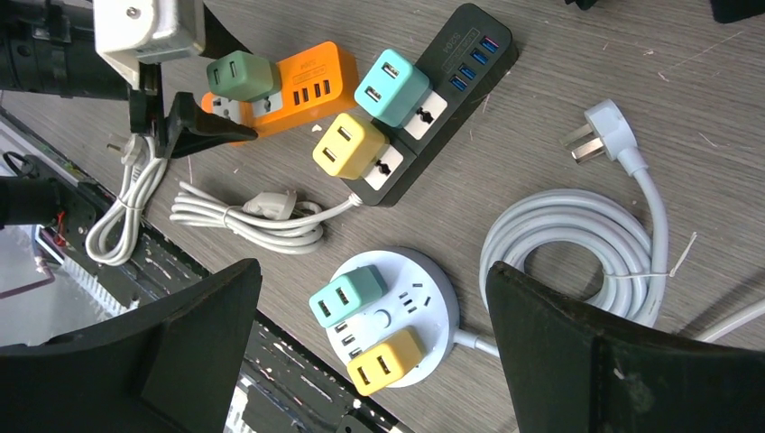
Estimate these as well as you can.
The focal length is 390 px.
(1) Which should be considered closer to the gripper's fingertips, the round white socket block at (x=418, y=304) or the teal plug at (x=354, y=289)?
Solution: the teal plug
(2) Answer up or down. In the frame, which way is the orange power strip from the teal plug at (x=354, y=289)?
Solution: up
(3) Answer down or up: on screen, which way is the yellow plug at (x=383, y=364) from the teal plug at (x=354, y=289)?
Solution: down
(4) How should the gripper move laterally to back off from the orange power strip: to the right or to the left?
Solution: right
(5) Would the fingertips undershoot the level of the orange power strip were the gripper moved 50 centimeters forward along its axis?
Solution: no
